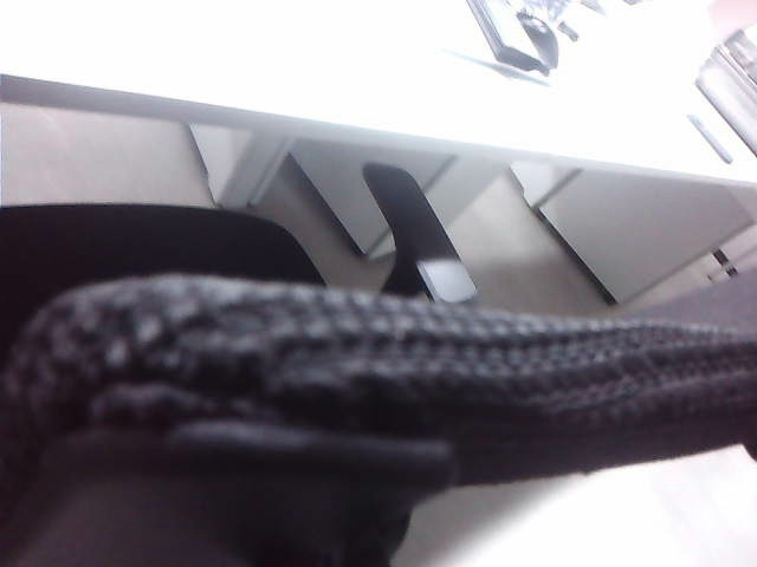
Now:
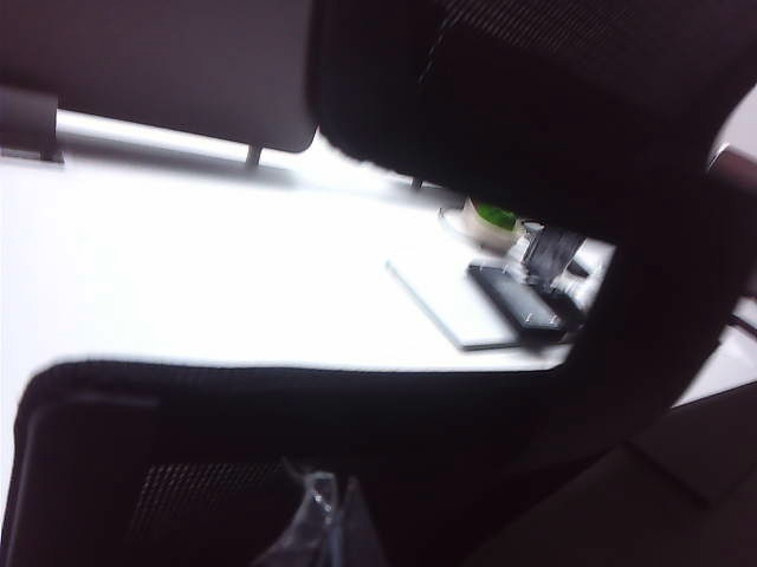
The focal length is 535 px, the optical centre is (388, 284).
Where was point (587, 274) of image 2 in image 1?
[579, 42]
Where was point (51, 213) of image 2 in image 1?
out of view
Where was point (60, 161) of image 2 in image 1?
out of view
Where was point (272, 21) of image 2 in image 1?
out of view
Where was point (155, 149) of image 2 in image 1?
out of view
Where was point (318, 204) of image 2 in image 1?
out of view
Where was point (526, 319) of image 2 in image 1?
[506, 44]
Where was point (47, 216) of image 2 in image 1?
out of view
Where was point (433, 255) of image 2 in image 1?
out of view
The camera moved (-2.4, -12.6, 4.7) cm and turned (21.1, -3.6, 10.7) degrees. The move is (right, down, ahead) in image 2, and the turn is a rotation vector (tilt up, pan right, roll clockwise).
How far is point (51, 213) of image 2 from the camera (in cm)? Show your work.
In image 1: out of view, so can't triangulate
Depth by eye ≈ 61.9 cm
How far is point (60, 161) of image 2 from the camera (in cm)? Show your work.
In image 1: out of view, so can't triangulate
Depth by eye ≈ 73.3 cm
